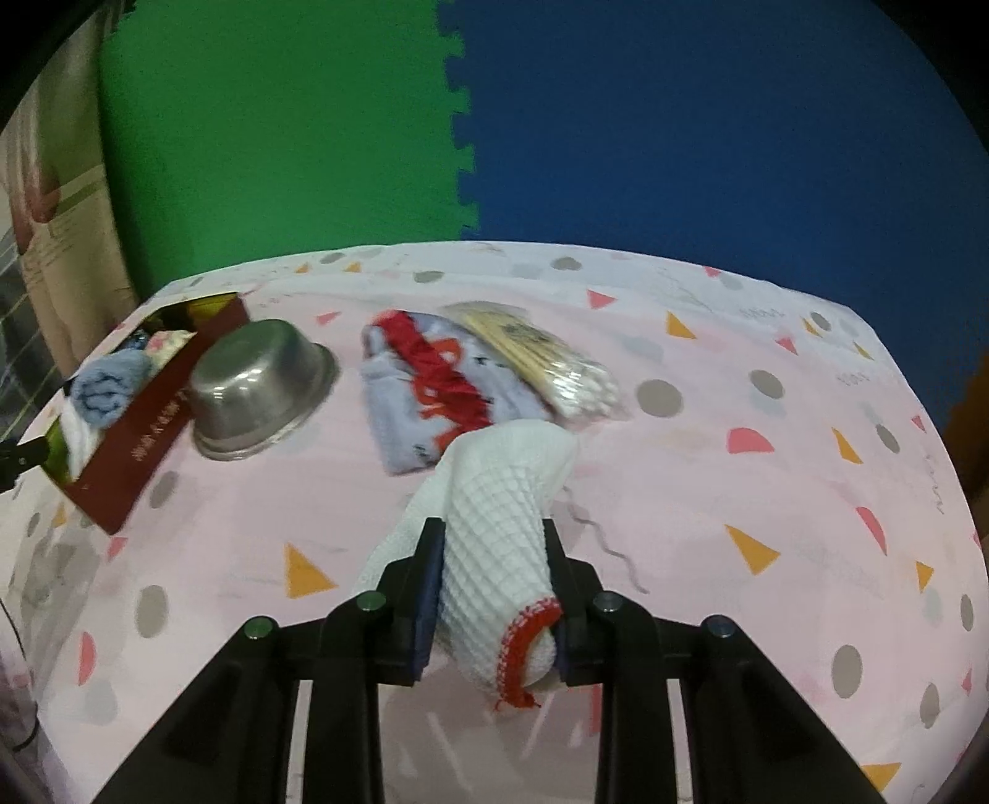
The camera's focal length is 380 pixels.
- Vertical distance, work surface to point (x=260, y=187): 11.5 centimeters.
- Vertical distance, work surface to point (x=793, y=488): 0.0 centimeters.
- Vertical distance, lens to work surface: 15.7 centimeters.
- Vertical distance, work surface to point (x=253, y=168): 15.1 centimeters.
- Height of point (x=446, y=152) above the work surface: 11.2 centimeters.
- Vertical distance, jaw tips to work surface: 3.7 centimeters.
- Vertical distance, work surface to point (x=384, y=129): 15.3 centimeters.
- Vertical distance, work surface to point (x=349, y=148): 13.6 centimeters.
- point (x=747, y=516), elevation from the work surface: 0.0 centimeters.
